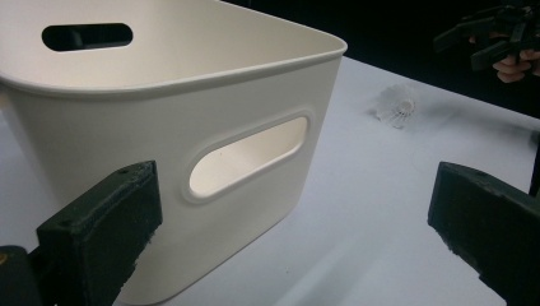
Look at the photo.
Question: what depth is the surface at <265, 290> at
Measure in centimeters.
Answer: The z-distance from the camera to the surface at <265, 290> is 19.2 cm.

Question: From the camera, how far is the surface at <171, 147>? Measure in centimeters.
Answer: The surface at <171, 147> is at a depth of 11.4 cm.

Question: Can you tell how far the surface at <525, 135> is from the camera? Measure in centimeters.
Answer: The distance from the camera to the surface at <525, 135> is 45.0 cm.

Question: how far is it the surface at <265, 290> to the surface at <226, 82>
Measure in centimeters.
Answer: The surface at <265, 290> and the surface at <226, 82> are 14.7 cm apart.

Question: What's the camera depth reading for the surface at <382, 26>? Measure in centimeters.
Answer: Seen from the camera, the surface at <382, 26> lies at a depth of 70.3 cm.

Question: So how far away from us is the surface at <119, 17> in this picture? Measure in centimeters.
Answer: In this image, the depth of the surface at <119, 17> is roughly 29.3 cm.

